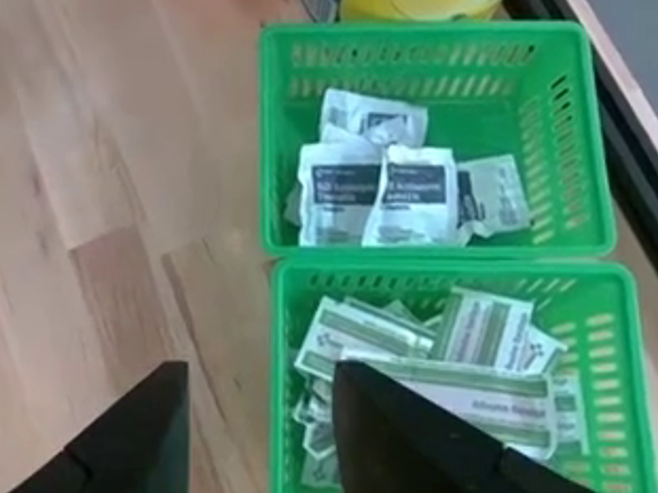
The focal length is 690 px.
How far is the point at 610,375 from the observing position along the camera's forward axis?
315mm

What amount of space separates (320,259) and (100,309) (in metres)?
0.120

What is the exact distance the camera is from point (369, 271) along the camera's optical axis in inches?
11.88

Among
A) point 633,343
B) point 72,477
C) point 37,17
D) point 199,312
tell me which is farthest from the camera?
point 37,17

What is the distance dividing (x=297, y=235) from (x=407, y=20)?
4.50 inches

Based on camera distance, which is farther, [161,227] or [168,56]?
[168,56]

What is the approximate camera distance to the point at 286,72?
1.141ft

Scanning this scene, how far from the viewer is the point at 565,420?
0.324 metres

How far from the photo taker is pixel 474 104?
0.384 meters

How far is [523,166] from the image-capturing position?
37.6cm

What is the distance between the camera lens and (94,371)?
0.324 meters

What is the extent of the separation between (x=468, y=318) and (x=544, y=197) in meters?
0.085

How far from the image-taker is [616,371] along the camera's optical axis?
1.021 feet

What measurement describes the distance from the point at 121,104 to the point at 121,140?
0.021 meters

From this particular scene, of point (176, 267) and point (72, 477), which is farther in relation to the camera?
point (176, 267)

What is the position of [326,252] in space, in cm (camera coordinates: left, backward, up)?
(0.2, -29.8, -0.3)

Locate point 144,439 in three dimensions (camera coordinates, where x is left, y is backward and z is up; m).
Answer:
(0.020, -0.073, -0.021)

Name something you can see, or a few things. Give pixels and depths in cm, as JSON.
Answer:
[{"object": "green bins", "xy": [441, 288], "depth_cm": 32.1}]
